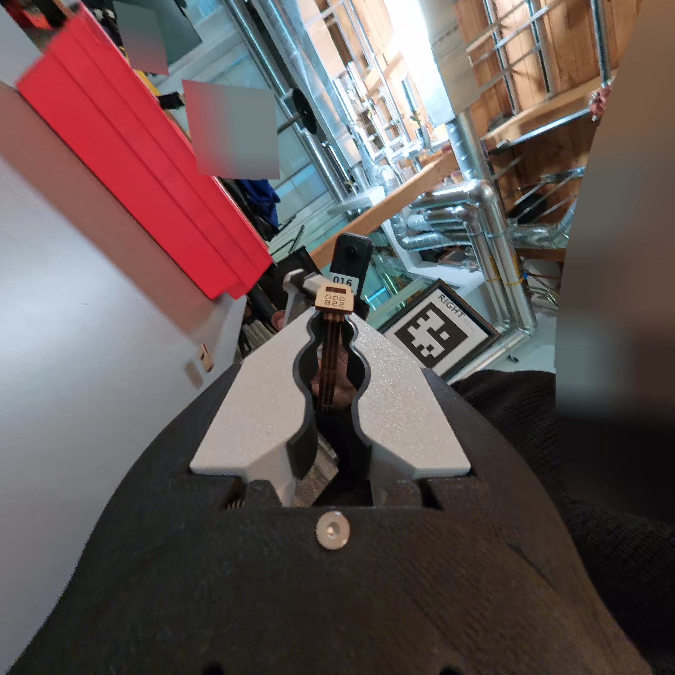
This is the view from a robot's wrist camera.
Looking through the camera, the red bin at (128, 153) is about 308mm away.
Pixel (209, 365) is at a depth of 261mm.
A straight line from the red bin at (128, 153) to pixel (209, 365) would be 255mm long.
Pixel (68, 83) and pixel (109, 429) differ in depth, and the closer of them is pixel (109, 429).
